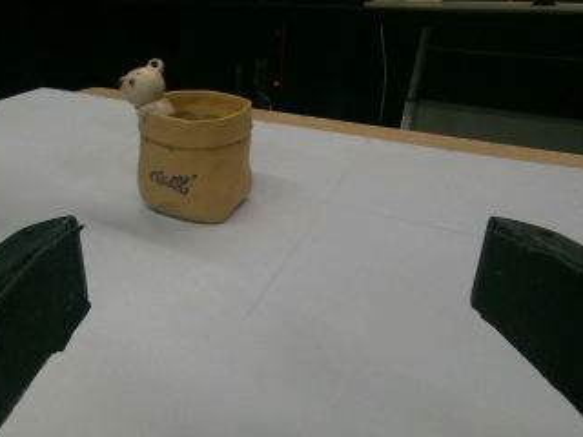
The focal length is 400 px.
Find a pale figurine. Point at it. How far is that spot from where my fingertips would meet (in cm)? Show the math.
Where the fingertips would meet: at (276, 241), depth ≈ 11.2 cm
Pale figurine: at (143, 84), depth ≈ 24.8 cm
Forward = object depth - fingertip depth = 24.8 - 11.2 = 13.6 cm
Right of the fingertips ≈ -7.3 cm
Down from the fingertips ≈ -9.0 cm
Straight-line distance = √(forward² + right² + down²) = √(13.6² + (-7.3)² + (-9.0)²) = 17.9 cm
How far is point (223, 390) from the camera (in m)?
0.17
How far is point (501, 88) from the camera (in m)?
1.45
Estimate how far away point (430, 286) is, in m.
0.23
